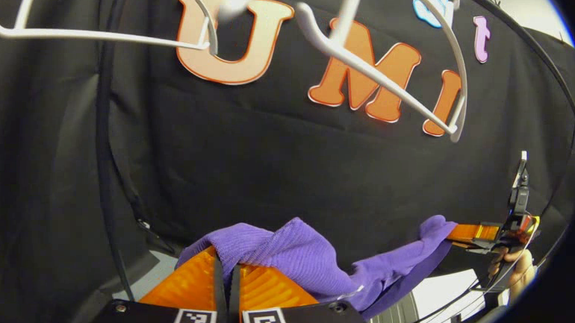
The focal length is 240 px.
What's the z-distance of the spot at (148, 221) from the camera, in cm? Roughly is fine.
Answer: 96 cm
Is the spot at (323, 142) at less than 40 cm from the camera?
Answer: No
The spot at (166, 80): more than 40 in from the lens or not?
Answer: No
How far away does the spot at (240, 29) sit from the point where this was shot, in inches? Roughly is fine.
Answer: 22 in
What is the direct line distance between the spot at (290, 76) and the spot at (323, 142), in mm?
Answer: 269 mm
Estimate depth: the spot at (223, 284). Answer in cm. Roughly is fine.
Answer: 10 cm
